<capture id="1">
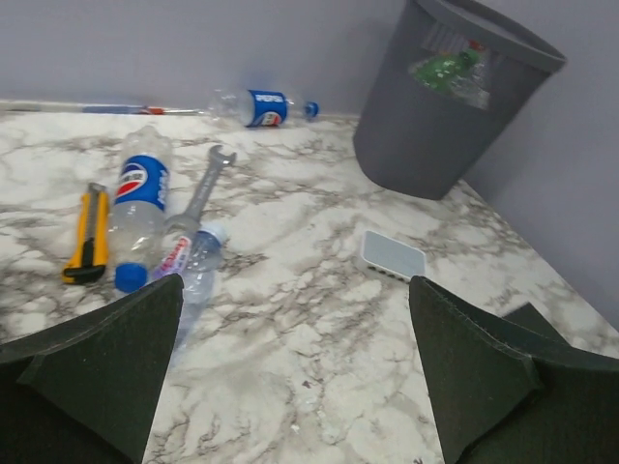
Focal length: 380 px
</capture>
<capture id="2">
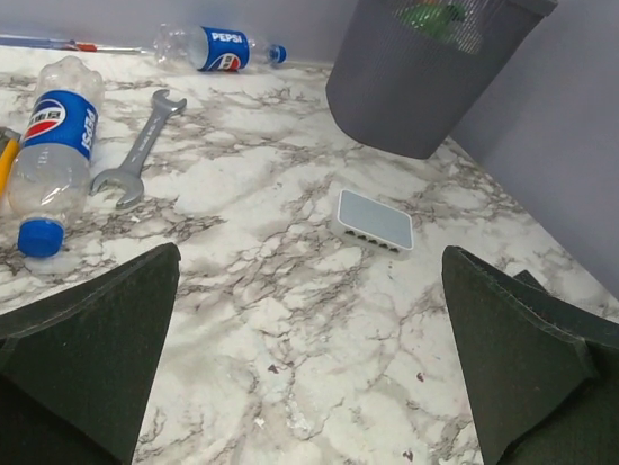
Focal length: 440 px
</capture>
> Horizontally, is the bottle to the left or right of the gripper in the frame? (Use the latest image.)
Left.
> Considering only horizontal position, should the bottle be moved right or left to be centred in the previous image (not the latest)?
Right.
